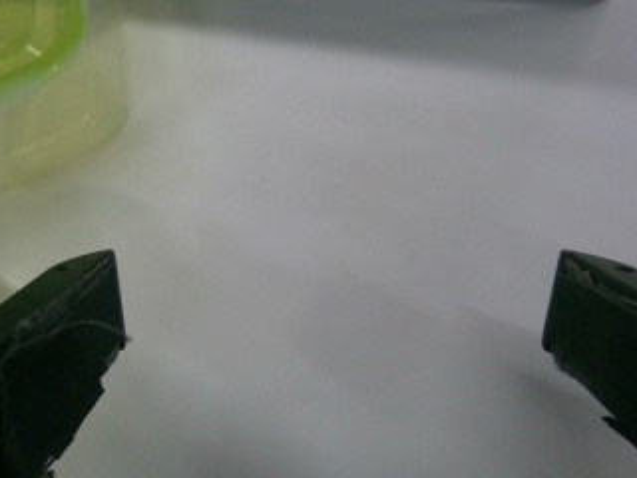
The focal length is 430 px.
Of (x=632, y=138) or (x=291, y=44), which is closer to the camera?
(x=632, y=138)

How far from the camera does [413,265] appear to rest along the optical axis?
131 mm

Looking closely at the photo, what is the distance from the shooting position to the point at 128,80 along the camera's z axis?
0.678 feet

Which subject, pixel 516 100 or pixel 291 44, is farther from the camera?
pixel 291 44

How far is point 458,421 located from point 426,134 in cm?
9.2

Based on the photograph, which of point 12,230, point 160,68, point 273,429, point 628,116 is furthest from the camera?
point 160,68

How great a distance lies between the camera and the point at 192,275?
0.483 ft

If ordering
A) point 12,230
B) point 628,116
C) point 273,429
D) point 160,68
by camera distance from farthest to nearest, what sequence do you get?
point 160,68
point 12,230
point 628,116
point 273,429

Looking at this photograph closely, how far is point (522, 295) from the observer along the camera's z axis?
12.1cm

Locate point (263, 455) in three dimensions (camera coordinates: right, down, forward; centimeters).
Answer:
(-1.5, 5.9, 11.6)

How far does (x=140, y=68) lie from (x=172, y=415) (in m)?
0.166

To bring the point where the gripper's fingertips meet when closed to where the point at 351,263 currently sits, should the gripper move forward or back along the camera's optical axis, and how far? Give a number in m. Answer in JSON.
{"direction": "forward", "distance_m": 0.023}

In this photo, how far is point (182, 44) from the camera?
210 millimetres

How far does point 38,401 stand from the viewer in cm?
6.1

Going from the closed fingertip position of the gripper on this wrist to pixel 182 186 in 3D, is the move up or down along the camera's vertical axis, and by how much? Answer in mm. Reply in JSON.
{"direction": "up", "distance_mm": 27}

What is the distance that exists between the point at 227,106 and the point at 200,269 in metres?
0.075

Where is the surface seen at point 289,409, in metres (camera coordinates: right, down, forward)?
(-0.008, 0.047, 0.120)

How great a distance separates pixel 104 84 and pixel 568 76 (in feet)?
0.660

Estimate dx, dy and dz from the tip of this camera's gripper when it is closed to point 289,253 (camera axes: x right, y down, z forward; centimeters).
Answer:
(-1.2, -0.1, 3.0)

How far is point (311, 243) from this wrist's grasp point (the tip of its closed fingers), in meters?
0.030

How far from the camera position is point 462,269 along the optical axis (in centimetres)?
12.8

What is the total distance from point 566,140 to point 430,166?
41mm

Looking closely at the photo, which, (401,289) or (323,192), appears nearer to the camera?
(401,289)

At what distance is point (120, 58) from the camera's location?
0.712 ft

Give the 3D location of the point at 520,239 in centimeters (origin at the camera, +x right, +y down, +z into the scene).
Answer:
(5.8, 0.0, 12.8)

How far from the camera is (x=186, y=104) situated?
0.189 meters

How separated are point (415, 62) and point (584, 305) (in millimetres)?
121
